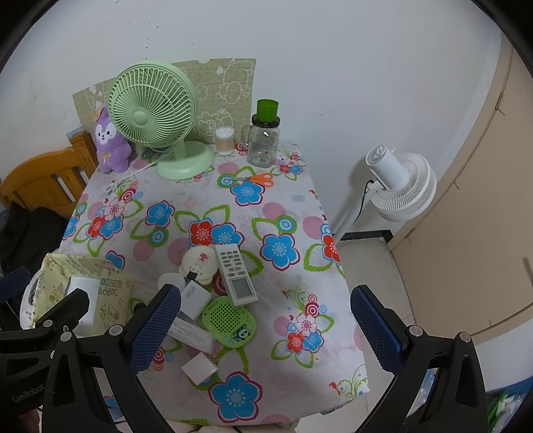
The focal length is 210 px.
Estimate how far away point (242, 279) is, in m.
0.349
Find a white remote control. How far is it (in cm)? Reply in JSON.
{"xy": [239, 287], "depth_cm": 33.7}
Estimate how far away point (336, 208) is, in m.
1.005
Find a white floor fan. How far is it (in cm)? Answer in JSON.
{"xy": [404, 190], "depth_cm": 58.4}
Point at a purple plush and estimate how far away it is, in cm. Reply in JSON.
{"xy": [113, 151], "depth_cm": 45.6}
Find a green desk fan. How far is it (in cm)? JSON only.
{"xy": [152, 103], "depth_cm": 28.8}
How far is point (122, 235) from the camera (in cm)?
39.4
